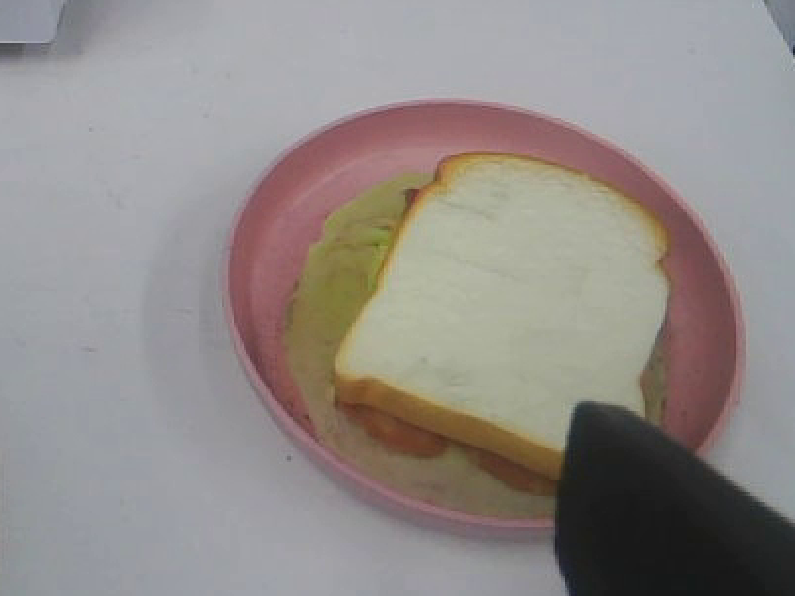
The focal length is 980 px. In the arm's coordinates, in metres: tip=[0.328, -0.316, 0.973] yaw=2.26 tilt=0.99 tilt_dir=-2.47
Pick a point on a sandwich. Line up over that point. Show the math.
Sandwich: pixel (504, 303)
Going straight down, the gripper lands: below the image
Error right in the image ~ 0.097 m
Error up in the image ~ 0.146 m
Image right, in the arm's axes = (cos(yaw), sin(yaw)) = (cos(2.26), sin(2.26)) = (-0.636, 0.772)
Image up, in the arm's axes = (-sin(yaw), cos(yaw)) = (-0.772, -0.636)
Move = error right * image right + error up * image up = 0.097 * (-0.636, 0.772) + 0.146 * (-0.772, -0.636) = (-0.174, -0.018) m
New position = tip + move = (0.328, -0.316) + (-0.174, -0.018) = (0.154, -0.334) m
Length of the move = sqrt((-0.174)**2 + (-0.018)**2) = 0.175 m
Already lined up (within 0.02 m)? 0.175 >= 0.02, so no
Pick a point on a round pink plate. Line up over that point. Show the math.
Round pink plate: pixel (278, 240)
Going straight down, the gripper lands: below the image
Error right in the image ~ 0.015 m
Error up in the image ~ 0.207 m
Image right, in the arm's axes = (cos(yaw), sin(yaw)) = (cos(2.26), sin(2.26)) = (-0.636, 0.772)
Image up, in the arm's axes = (-sin(yaw), cos(yaw)) = (-0.772, -0.636)
Move = error right * image right + error up * image up = 0.015 * (-0.636, 0.772) + 0.207 * (-0.772, -0.636) = (-0.169, -0.120) m
New position = tip + move = (0.328, -0.316) + (-0.169, -0.120) = (0.159, -0.436) m
Length of the move = sqrt((-0.169)**2 + (-0.120)**2) = 0.207 m
Already lined up (within 0.02 m)? 0.207 >= 0.02, so no
